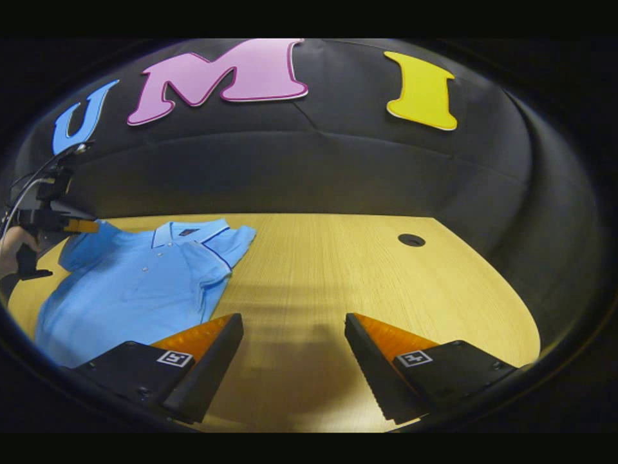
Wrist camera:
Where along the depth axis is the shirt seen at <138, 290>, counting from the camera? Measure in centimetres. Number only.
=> 21.0
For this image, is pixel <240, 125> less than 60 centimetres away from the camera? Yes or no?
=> Yes.
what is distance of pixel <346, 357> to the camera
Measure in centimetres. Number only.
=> 16.5
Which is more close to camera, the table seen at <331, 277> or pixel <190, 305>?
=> pixel <190, 305>
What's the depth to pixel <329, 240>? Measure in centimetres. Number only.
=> 41.9
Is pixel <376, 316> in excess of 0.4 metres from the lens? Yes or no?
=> No.
